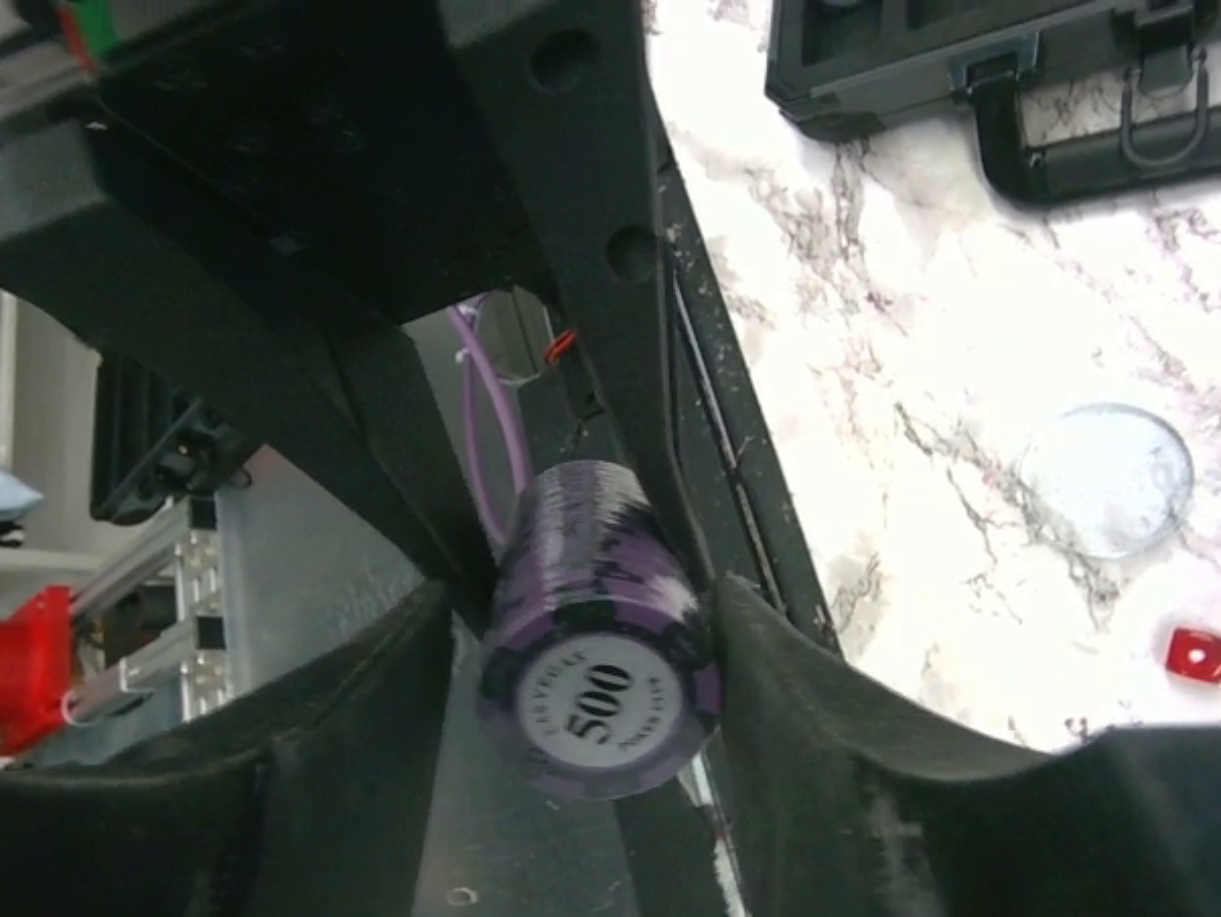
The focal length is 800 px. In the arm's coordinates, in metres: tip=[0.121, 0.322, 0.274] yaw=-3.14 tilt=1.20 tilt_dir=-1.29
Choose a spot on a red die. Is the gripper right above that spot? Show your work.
Red die: at (1197, 654)
Going straight down, the gripper lands at: (583, 596)
Gap right in the image ≈ 0.094 m
Gap up in the image ≈ -0.007 m
Image right, in the arm's axes = (cos(yaw), sin(yaw)) = (cos(-3.14), sin(-3.14)) = (-1.000, -0.002)
Image up, in the arm's axes = (-sin(yaw), cos(yaw)) = (0.002, -1.000)
Move = gap right · image right + gap up · image up = 0.094 · (-1.000, -0.002) + (-0.007) · (0.002, -1.000) = (-0.094, 0.007) m
Target = tip + move = (0.121, 0.322) + (-0.094, 0.007) = (0.027, 0.329) m
Length of the move = √((-0.094)² + 0.007²) = 0.094 m
Lined up (within 0.02 m)? 0.094 ≥ 0.02, so no
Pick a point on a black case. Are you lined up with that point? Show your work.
Black case: at (873, 65)
Going straight down, the gripper lands at: (583, 596)
Gap right in the image ≈ 0.015 m
Gap up in the image ≈ 0.257 m
Image right, in the arm's axes = (cos(yaw), sin(yaw)) = (cos(-3.14), sin(-3.14)) = (-1.000, -0.002)
Image up, in the arm's axes = (-sin(yaw), cos(yaw)) = (0.002, -1.000)
Move = gap right · image right + gap up · image up = 0.015 · (-1.000, -0.002) + 0.257 · (0.002, -1.000) = (-0.014, -0.257) m
Target = tip + move = (0.121, 0.322) + (-0.014, -0.257) = (0.107, 0.065) m
Length of the move = √((-0.014)² + (-0.257)²) = 0.257 m
Lined up (within 0.02 m)? 0.257 ≥ 0.02, so no
